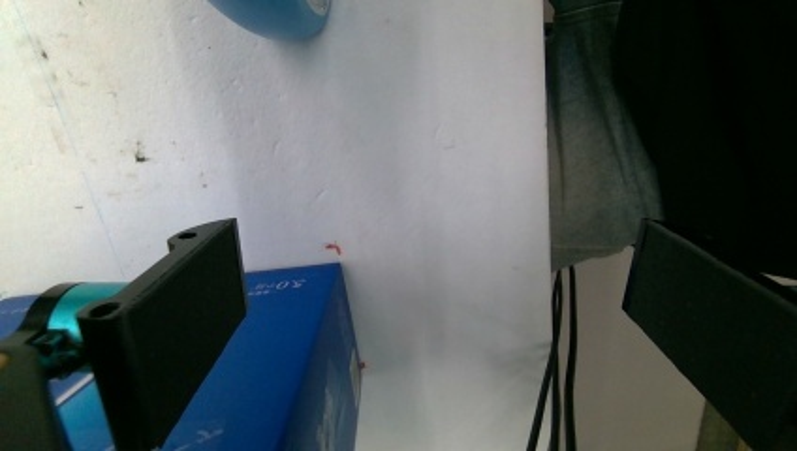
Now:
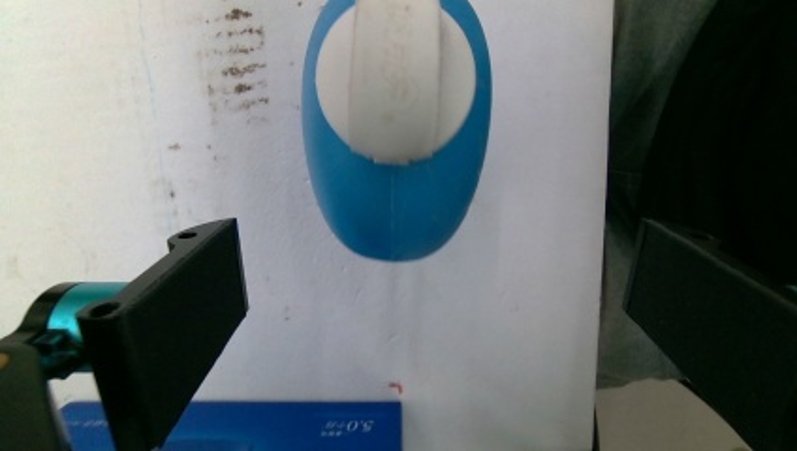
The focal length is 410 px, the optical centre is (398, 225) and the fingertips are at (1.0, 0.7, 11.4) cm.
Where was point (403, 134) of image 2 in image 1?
out of view
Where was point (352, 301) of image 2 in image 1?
[270, 157]
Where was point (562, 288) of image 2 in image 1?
[502, 114]
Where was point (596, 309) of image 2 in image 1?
[543, 135]
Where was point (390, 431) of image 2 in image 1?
[335, 296]
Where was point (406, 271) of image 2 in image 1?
[323, 116]
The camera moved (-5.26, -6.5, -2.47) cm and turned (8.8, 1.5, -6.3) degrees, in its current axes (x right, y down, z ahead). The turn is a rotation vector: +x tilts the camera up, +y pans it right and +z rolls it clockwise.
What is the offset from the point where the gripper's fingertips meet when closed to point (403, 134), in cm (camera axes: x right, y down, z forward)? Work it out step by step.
Same point in image 1: out of view, so can't triangulate
Estimated depth ≈ 12.3 cm
Right of the camera = (x − centre x) × depth / focal length = (403 − 398) × 12.3 / 410 = 0.1 cm
Down from the camera = (y − centre y) × depth / focal length = (134 − 225) × 12.3 / 410 = -2.7 cm
Offset = (right, down, depth) − fingertips = (0.1, -2.7, 12.3) − (1.0, 0.7, 11.4) = (-0.9, -3.4, 0.9) cm
Between the fingers? no
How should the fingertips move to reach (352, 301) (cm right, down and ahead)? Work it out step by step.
Same point in image 1: (270, 157)
Lens distortion: small
With the camera's turn undone = (270, 157) rotated by (-8.8, -1.5, 6.3) degrees = (265, 206)
Shift in y = 206 − 301 = -95 px
Pixels from centre = 206 − 225 = -19 px
Depth = (focal length × move down − pixels from centre × move ahead) / shift = (410 × (-6.5) − (-19) × (-2.47)) / (-95) = (-2665 − 46.93) / (-95) = -2711.93 / (-95) = 28.5 cm
Right of the camera = (x − centre x) × depth / focal length = (352 − 398) × 28.5 / 410 = -3.2 cm
Down from the camera = (y − centre y) × depth / focal length = (301 − 225) × 28.5 / 410 = 5.3 cm
Offset = (right, down, depth) − fingertips = (-3.2, 5.3, 28.5) − (1.0, 0.7, 11.4) = (-4.2, 4.6, 17.1) cm
Between the fingers? no
